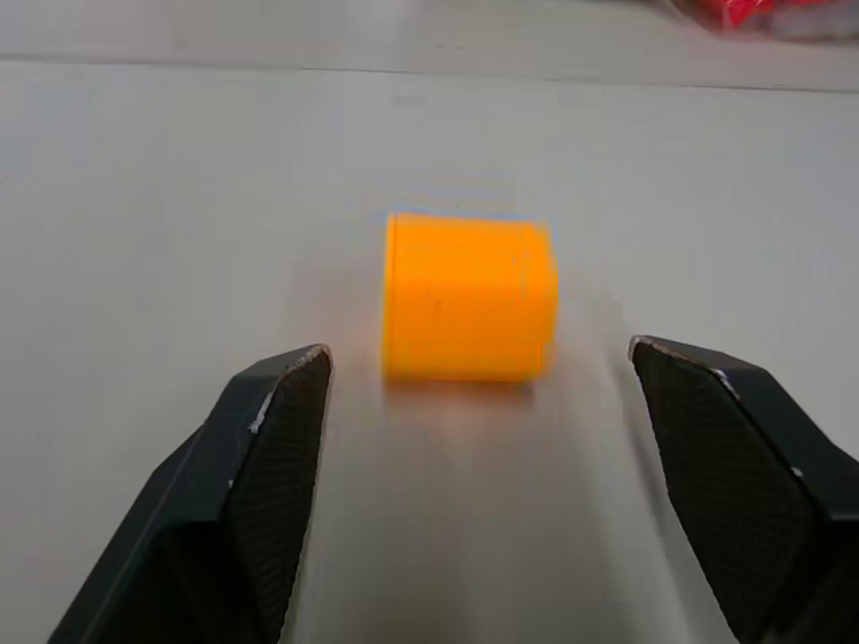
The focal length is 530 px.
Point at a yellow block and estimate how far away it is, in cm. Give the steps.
Position in the image: (469, 297)
Opposite edges: (384, 297), (557, 303)
Span in pixels = sqrt((557 - 384)**2 + (303 - 297)**2) = 173 px
Real span ~ 3.2 cm
Distance = focal length * real span / span in pixels = 530 * 3.2 / 173 = 9.8 cm
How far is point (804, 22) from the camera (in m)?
0.28
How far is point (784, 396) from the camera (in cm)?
6.7
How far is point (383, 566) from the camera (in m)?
0.09
